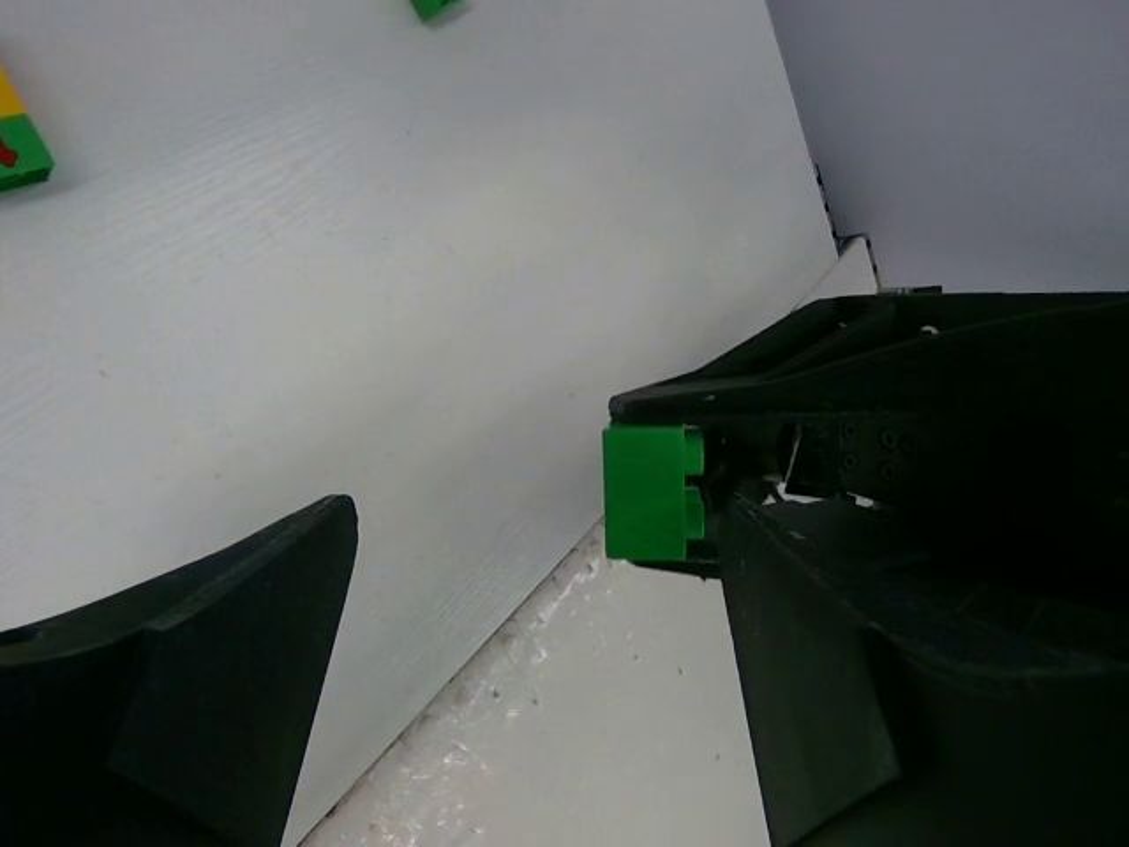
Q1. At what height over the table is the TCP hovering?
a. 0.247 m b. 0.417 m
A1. a

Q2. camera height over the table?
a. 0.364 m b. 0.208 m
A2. a

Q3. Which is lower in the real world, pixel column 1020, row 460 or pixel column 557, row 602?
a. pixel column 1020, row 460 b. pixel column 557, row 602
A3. b

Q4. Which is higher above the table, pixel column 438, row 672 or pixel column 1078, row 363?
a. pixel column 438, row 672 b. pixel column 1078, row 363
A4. b

